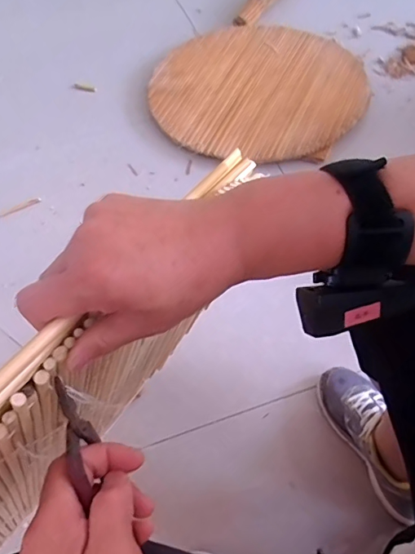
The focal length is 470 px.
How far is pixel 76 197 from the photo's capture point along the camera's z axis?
1084mm

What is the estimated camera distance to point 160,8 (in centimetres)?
152.7

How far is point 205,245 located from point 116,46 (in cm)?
143.5

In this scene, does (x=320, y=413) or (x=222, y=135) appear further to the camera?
(x=222, y=135)

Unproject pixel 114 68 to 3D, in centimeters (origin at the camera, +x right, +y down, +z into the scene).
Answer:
(-27.1, -60.9, 136.0)

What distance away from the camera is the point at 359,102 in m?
1.144

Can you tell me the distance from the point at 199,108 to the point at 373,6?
2.698ft

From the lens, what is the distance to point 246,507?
730 mm

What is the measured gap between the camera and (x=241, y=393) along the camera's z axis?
89.1 cm

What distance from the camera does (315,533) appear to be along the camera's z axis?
0.706 metres

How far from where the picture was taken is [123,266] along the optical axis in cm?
23.2

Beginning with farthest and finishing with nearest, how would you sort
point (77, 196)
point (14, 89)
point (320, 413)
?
point (14, 89) > point (77, 196) > point (320, 413)

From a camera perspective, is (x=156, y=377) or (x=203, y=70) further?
(x=203, y=70)

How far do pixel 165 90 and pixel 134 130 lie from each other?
15.6 centimetres

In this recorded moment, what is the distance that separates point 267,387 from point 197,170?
0.530 meters

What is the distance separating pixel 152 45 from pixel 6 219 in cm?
75.7

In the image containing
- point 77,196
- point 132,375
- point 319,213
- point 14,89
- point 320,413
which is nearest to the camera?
point 319,213

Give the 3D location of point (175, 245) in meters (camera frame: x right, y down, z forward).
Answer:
(-0.017, -0.016, 0.242)

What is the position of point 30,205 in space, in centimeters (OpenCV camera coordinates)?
(-40.8, -16.6, 107.6)

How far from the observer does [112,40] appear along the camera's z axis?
4.890 feet

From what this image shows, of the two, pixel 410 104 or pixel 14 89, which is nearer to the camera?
pixel 410 104

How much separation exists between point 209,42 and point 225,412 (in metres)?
1.057

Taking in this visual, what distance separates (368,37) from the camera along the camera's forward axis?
1.322m
